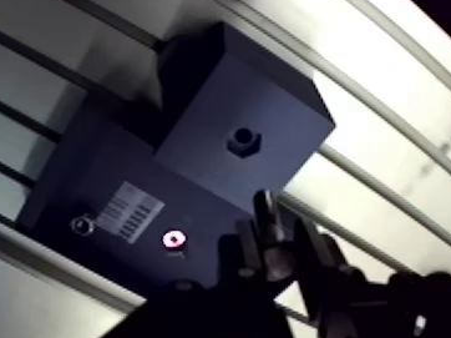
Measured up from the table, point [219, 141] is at 0.07 m.
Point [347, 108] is 0.00 m above the table.
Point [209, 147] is 0.07 m above the table.
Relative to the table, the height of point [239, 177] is 0.07 m.
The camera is 0.31 m above the table.
